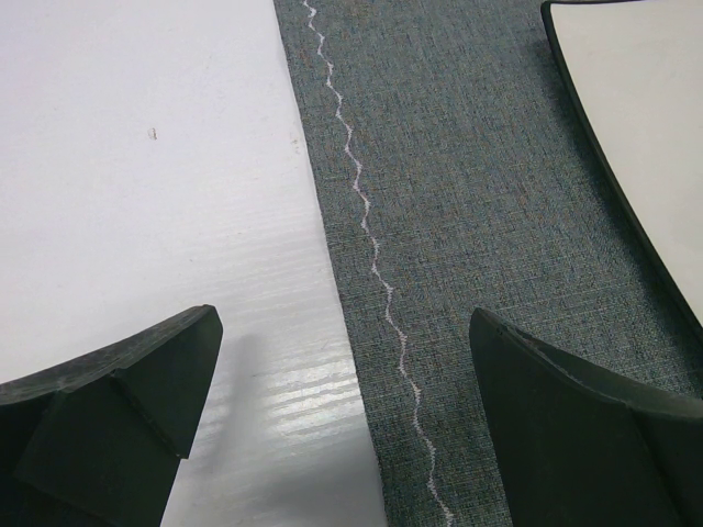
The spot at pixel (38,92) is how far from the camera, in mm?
226 mm.
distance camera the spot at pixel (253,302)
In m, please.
0.185 m.
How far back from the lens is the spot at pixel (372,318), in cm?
18.2 cm.
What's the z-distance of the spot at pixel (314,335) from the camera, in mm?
180 mm.
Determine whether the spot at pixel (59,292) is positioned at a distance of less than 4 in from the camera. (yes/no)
No.
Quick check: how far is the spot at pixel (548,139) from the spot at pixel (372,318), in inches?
5.1 in.
